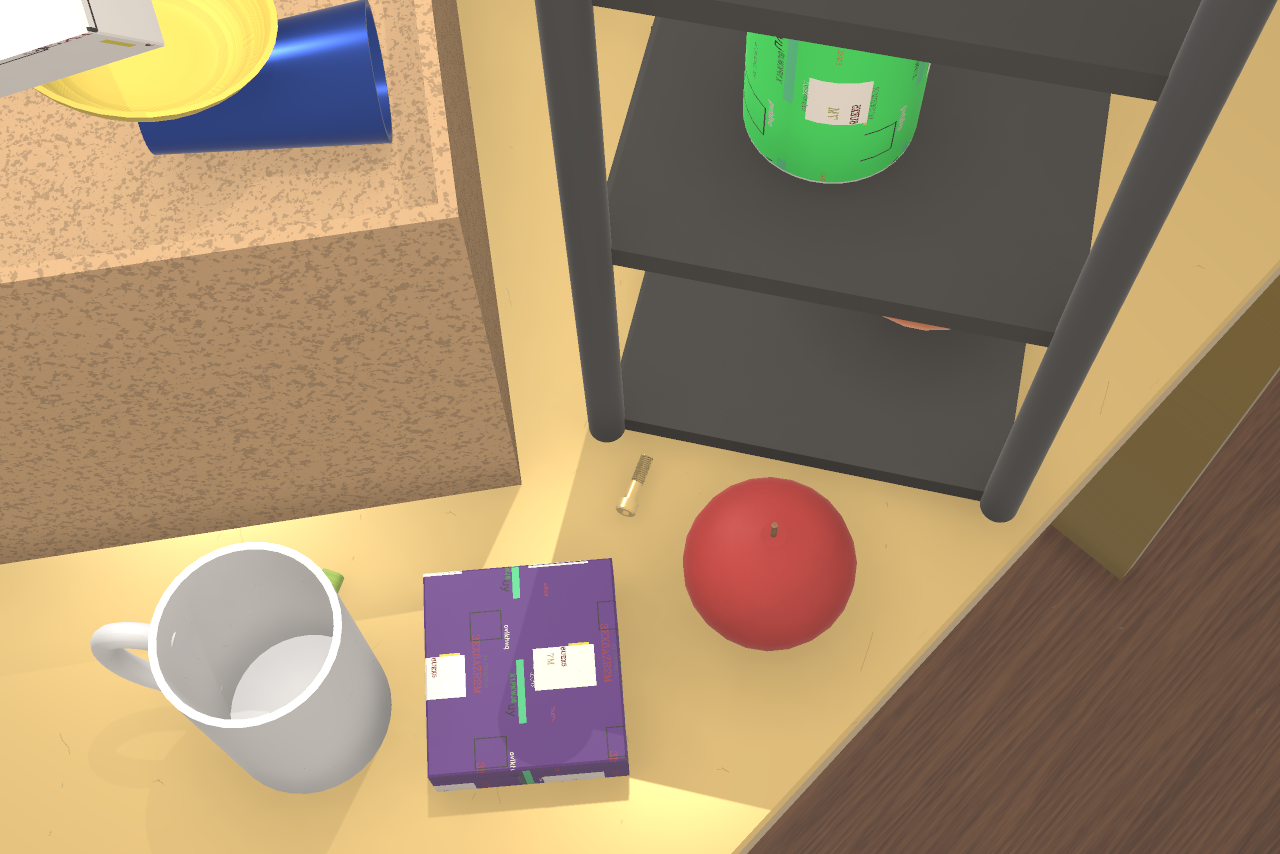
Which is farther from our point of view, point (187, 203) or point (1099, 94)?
point (187, 203)

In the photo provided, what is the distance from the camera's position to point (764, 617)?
623 mm

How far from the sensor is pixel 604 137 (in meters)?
0.787

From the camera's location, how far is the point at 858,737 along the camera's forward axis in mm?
1550

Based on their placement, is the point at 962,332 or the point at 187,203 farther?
the point at 187,203

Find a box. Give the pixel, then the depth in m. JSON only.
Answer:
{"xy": [523, 676], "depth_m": 0.640}

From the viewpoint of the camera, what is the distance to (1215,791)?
1.519m

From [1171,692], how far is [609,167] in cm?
103.1

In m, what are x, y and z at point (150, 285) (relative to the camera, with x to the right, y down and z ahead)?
(-0.161, -0.047, 0.516)

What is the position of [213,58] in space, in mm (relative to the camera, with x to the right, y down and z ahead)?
(-198, -171, 728)

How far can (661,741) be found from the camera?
65.5 centimetres

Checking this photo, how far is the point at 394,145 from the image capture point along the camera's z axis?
2.573 ft

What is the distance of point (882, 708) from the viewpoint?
5.126ft

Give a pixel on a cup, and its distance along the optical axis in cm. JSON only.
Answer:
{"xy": [297, 93], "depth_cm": 73.1}

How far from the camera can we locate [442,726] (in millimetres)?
632

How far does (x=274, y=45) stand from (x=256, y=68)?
0.036 m

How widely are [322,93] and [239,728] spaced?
31.6cm

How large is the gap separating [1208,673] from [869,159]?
1162mm

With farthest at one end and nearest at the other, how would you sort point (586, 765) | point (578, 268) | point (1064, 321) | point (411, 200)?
point (411, 200) → point (586, 765) → point (578, 268) → point (1064, 321)
